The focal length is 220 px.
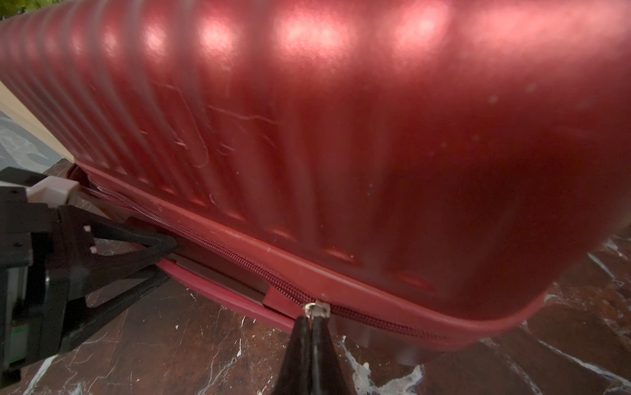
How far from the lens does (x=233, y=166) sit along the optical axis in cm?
7.9

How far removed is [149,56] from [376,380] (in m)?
0.254

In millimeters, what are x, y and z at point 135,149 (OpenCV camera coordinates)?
(-85, -23, 109)

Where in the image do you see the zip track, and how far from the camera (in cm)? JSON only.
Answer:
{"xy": [237, 257], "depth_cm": 12.1}

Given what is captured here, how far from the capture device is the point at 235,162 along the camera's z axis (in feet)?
0.254

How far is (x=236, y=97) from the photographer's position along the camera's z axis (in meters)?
0.062

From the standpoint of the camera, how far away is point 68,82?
9.6 centimetres

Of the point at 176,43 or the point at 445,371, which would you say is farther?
the point at 445,371

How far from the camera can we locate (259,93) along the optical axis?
0.059 m

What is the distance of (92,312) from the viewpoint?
0.160 m

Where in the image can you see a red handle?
(219, 291)

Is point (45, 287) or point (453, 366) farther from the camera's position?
point (453, 366)

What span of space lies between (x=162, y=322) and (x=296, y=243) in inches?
10.04

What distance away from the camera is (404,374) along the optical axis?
19.6 cm

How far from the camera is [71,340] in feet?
0.490

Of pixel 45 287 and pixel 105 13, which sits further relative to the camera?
pixel 45 287

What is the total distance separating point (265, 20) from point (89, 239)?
0.196 metres

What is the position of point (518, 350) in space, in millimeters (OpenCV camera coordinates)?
(187, 125, 196)

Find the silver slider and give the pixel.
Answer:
(317, 308)

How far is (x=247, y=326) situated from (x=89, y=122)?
213 millimetres
